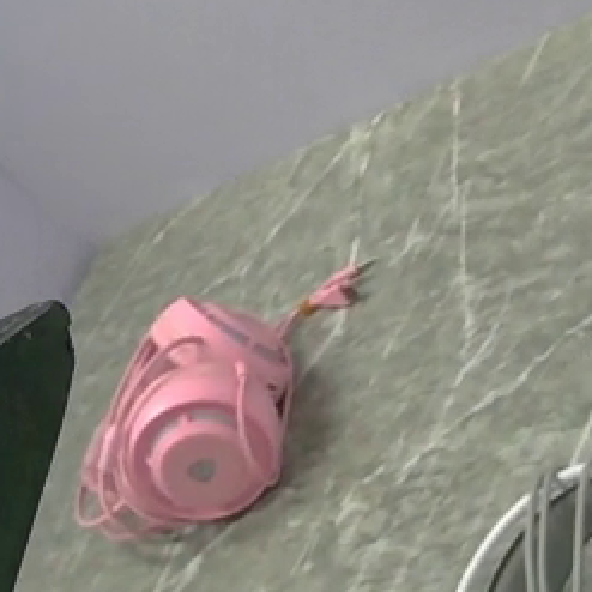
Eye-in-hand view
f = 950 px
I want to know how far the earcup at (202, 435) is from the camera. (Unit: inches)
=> About 23.3 inches.
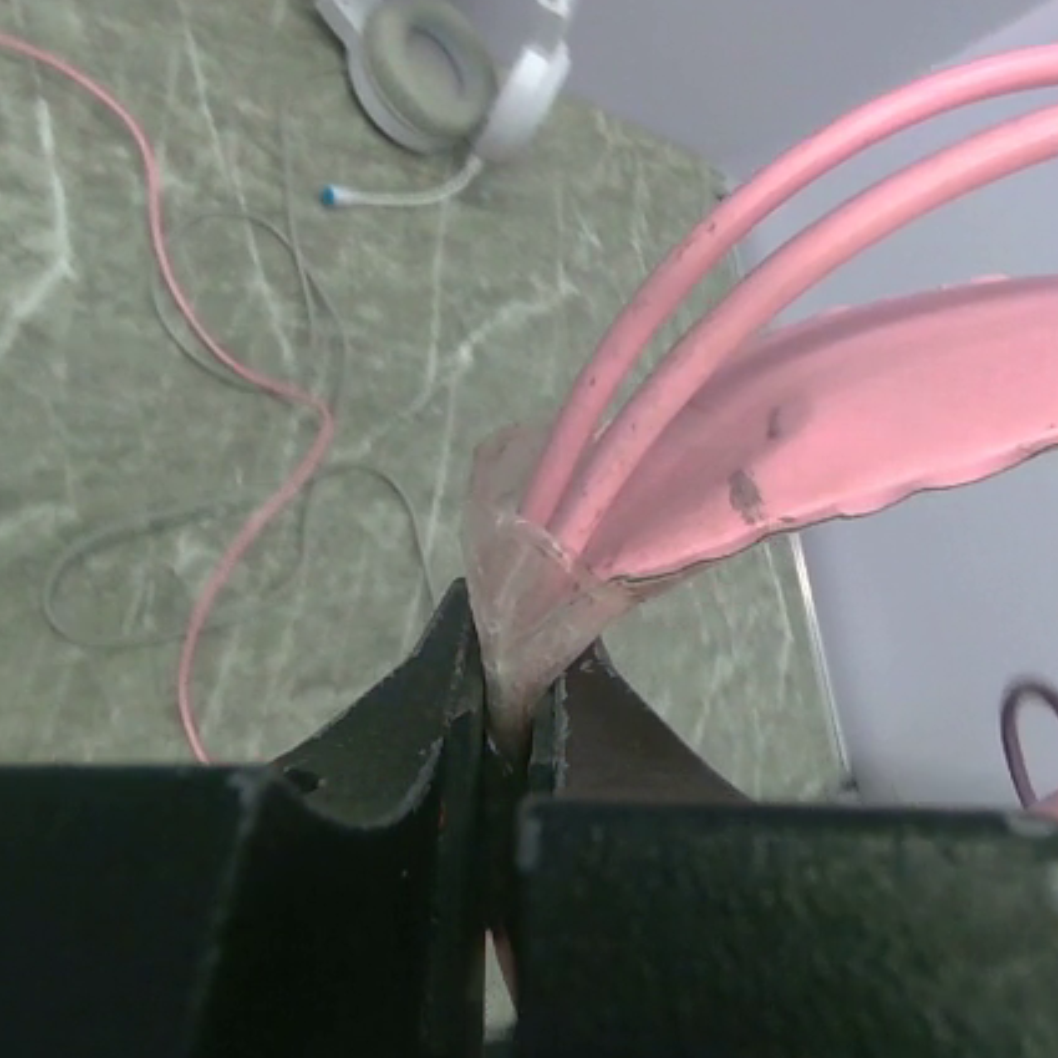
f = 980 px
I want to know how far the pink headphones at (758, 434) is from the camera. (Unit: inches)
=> About 4.1 inches.
